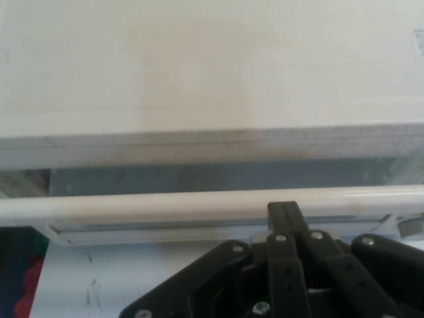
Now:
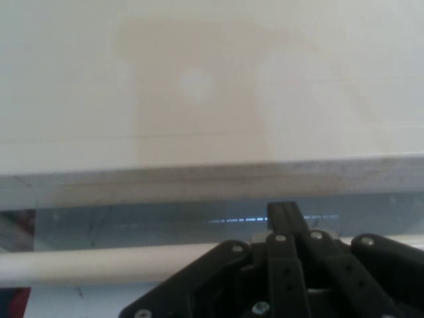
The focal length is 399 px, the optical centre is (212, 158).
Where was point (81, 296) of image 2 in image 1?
[91, 261]
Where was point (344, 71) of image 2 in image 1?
[310, 57]
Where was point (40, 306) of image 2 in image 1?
[54, 269]
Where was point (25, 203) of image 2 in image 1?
[51, 162]
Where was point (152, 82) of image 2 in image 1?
[154, 65]
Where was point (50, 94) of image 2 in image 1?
[71, 74]
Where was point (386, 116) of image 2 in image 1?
[341, 93]
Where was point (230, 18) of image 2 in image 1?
[219, 13]
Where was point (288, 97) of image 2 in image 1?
[263, 78]
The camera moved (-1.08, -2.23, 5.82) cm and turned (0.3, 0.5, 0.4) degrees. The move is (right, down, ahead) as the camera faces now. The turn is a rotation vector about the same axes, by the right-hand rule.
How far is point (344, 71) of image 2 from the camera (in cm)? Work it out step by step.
In image 1: (310, 57)
Lens distortion: small
Without the rotation = (310, 57) rotated by (-0.3, -0.5, -0.4) degrees = (305, 59)
Parallax in x = 305 - 344 = -39 px
Pixels from centre = 305 - 212 = 93 px
Depth = (focal length × move right - pixels from centre × move ahead) / parallax = (399 × (-1.08) - 93 × 5.82) / (-39) = (-430.92 - 541.26) / (-39) = -972.18 / (-39) = 24.9 cm
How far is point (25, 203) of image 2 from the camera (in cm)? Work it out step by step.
In image 1: (51, 162)
Lens distortion: small
Without the rotation = (51, 162) rotated by (-0.3, -0.5, -0.4) degrees = (47, 165)
Parallax in y = 165 - 203 = -38 px
Pixels from centre = 165 - 158 = 7 px
Depth = (focal length × move down - pixels from centre × move ahead) / parallax = (399 × (-2.23) - 7 × 5.82) / (-38) = (-889.77 - 40.74) / (-38) = -930.51 / (-38) = 24.5 cm
